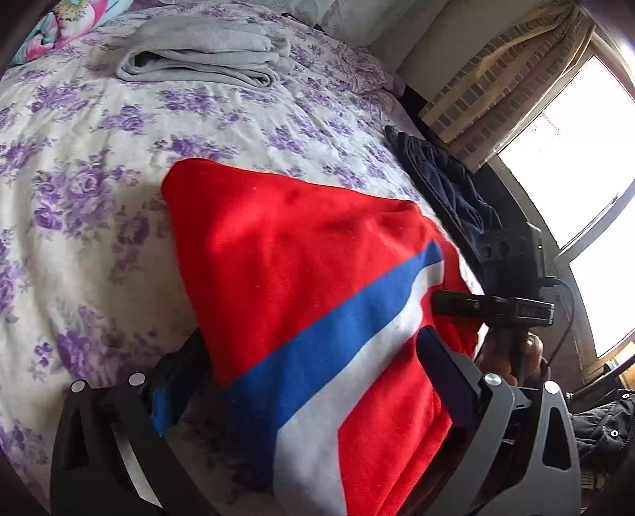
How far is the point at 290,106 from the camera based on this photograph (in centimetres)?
29.6

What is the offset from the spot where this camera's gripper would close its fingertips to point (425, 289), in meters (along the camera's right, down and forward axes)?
(0.076, -0.014, 0.025)

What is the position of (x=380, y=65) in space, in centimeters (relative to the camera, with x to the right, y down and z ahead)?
(23.4, -70.7, 65.4)

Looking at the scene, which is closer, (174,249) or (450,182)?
(174,249)

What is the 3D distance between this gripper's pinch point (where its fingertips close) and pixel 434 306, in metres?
0.098

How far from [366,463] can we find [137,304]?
0.118m

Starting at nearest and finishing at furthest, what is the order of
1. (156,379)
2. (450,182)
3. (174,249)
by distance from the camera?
(156,379), (174,249), (450,182)

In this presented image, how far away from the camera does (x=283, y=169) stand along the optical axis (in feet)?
0.648

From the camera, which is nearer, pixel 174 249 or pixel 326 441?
pixel 326 441

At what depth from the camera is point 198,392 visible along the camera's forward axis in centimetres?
8.7

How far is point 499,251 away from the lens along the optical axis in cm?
21.5

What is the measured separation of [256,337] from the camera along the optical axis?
74 mm

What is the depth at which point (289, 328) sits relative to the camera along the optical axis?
0.080 m

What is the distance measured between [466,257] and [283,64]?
1.403 feet

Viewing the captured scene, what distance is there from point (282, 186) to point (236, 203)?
0.032m

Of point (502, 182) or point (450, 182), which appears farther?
point (502, 182)

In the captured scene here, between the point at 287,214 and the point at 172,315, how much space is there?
7.2 cm

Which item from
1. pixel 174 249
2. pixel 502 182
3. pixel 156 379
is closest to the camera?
pixel 156 379

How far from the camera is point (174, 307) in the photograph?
0.322 ft

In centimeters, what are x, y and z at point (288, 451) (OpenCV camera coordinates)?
(-0.9, 6.2, 6.0)

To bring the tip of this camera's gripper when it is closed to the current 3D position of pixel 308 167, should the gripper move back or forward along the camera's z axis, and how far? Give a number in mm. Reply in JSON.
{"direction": "forward", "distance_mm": 93}

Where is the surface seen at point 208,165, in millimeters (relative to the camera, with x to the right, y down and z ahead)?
(-53, -47, 107)

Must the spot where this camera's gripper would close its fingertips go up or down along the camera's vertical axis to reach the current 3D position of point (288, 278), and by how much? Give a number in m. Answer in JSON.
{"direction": "up", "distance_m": 0.028}

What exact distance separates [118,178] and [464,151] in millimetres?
936

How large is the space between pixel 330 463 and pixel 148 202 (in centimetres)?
15.6

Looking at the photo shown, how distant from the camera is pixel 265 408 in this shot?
6.5 cm

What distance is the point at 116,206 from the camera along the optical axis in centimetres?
10.1
